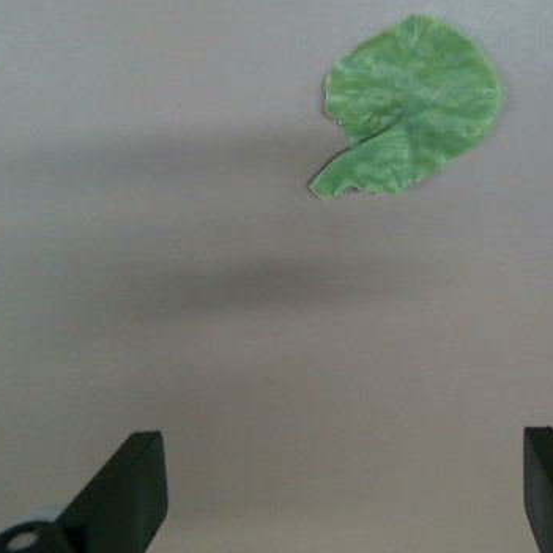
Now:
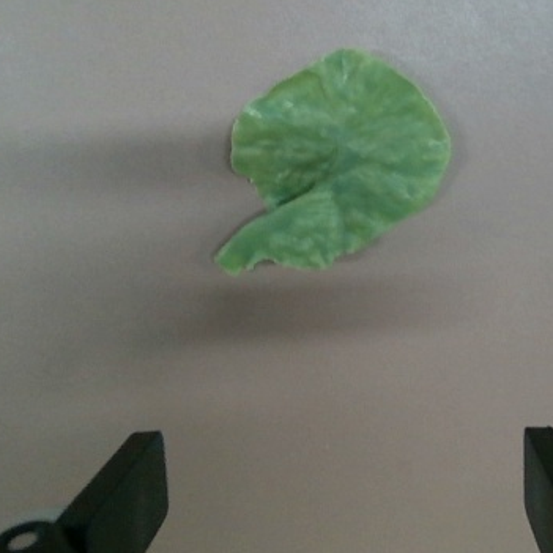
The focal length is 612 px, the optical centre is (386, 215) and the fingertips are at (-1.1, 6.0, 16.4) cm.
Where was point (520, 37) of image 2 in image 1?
out of view
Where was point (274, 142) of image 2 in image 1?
[358, 91]
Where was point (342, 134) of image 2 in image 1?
[413, 84]
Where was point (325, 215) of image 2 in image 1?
[400, 148]
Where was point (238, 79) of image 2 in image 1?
[328, 42]
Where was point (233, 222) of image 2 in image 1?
[324, 158]
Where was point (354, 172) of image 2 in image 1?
[422, 115]
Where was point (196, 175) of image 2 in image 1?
[294, 120]
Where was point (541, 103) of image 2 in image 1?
out of view
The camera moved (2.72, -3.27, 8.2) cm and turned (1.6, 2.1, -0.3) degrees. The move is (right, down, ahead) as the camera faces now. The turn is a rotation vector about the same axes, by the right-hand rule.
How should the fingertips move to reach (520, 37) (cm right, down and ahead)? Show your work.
Match in image 1: out of view, so can't triangulate
Depth by eye: about 32.4 cm
Right of the camera = (x - centre x) * depth / focal length = (520 - 386) * 32.4 / 612 = 7.1 cm
Down from the camera = (y - centre y) * depth / focal length = (37 - 215) * 32.4 / 612 = -9.4 cm
Offset = (right, down, depth) - fingertips = (7.1, -9.4, 32.4) - (-1.1, 6.0, 16.4) = (8.2, -15.4, 16.0) cm
Would the fingertips close on that exact spot? no
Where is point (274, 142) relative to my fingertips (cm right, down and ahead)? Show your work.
Match in image 1: (358, 91)
Lens distortion: small
With the camera's turn undone = (358, 91) rotated by (-1.6, -2.1, 0.3) degrees = (336, 108)
Shift in x = 336 - 274 = 62 px
Pixels from centre = 336 - 386 = -50 px
Depth = (focal length * move right - pixels from centre * move ahead) / shift = (612 * 2.72 - (-50) * 8.2) / 62 = (1664.64 - (-410)) / 62 = 2074.64 / 62 = 33.5 cm
Right of the camera = (x - centre x) * depth / focal length = (274 - 386) * 33.5 / 612 = -6.1 cm
Down from the camera = (y - centre y) * depth / focal length = (142 - 215) * 33.5 / 612 = -4.0 cm
Offset = (right, down, depth) - fingertips = (-6.1, -4.0, 33.5) - (-1.1, 6.0, 16.4) = (-5.0, -10.0, 17.1) cm
Would the fingertips close on that exact spot? no
